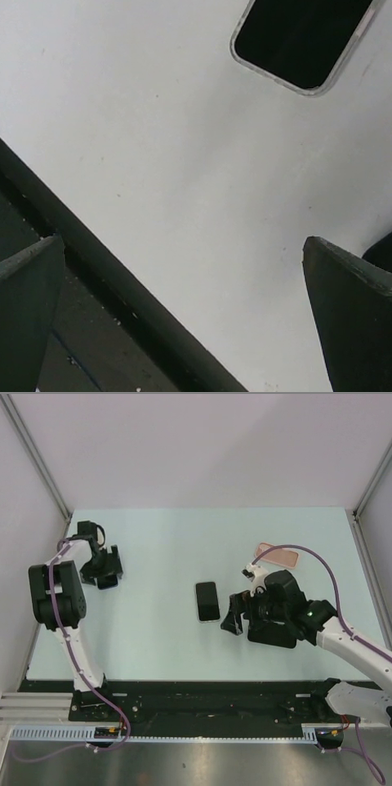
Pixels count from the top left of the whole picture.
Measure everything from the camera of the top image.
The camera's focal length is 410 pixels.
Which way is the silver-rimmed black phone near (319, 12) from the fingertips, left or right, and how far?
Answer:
right by 84 mm
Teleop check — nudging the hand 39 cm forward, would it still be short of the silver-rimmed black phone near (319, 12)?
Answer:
no
